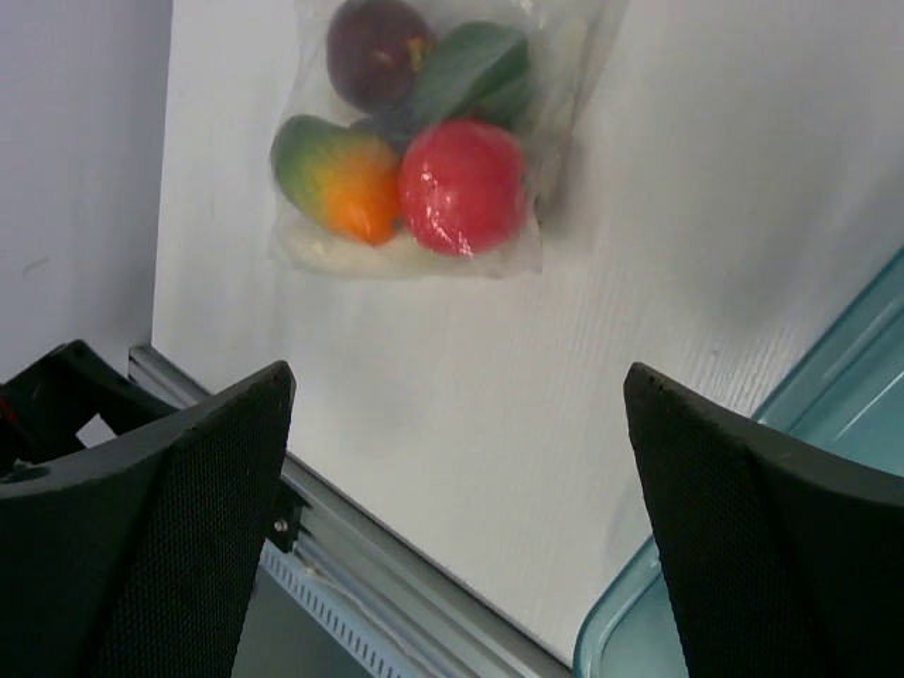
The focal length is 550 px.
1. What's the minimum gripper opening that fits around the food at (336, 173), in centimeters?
6.3 cm
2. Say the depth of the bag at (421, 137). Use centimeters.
32.3 cm
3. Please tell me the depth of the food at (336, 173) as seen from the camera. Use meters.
0.344 m
